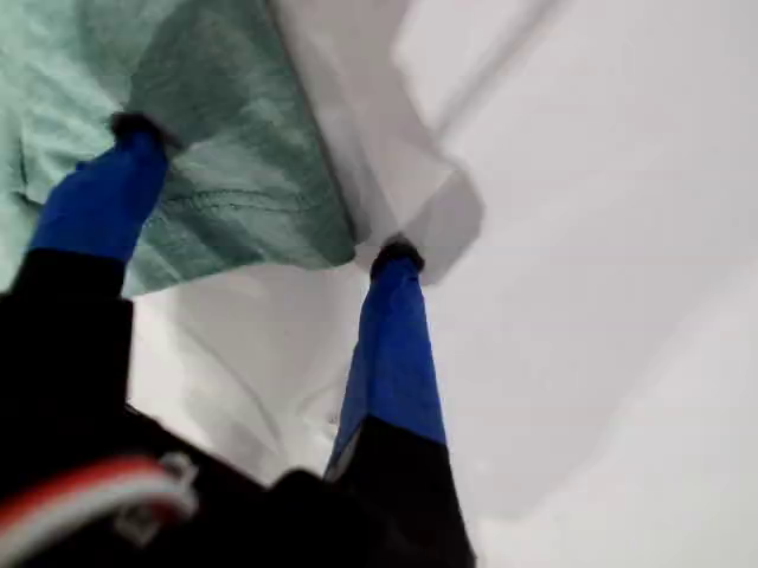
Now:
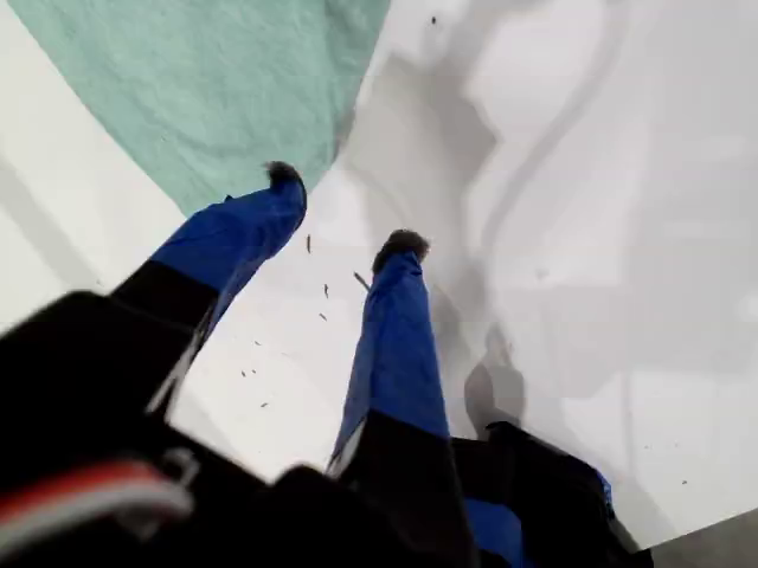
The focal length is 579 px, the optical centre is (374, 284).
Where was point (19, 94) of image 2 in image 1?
out of view
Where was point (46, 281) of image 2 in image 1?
out of view
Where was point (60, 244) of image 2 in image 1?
out of view
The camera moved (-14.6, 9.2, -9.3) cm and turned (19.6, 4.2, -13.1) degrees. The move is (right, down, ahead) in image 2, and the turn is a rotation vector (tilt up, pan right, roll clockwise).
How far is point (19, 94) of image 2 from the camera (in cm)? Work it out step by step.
Same point in image 1: out of view, so can't triangulate
Depth ≈ 33.2 cm
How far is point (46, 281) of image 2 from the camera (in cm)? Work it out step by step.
Same point in image 1: out of view, so can't triangulate
Depth ≈ 37.6 cm
